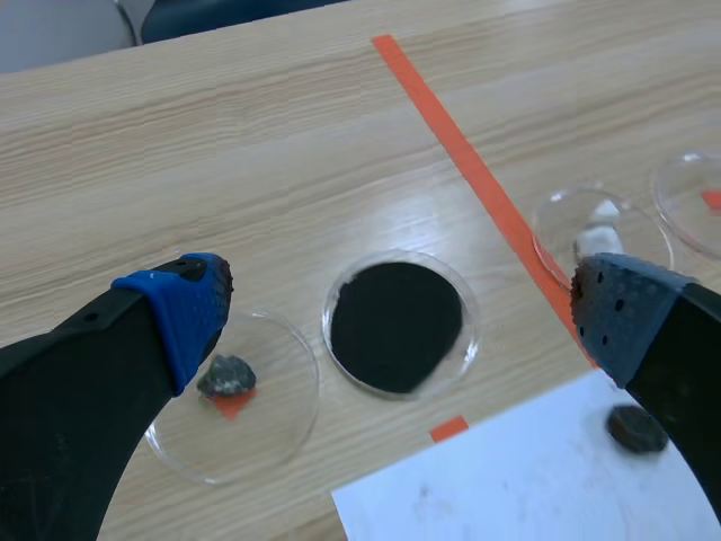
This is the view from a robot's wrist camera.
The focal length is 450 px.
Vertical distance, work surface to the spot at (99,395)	17.0 cm
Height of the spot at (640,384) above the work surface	15.5 cm
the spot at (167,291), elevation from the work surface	16.6 cm
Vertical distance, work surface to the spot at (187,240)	0.0 cm
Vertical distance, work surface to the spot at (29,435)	18.0 cm
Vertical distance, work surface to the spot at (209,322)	14.7 cm
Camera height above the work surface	24.2 cm
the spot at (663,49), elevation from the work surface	0.0 cm
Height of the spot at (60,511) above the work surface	16.9 cm
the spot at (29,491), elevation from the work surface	17.6 cm
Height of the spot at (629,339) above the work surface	15.9 cm
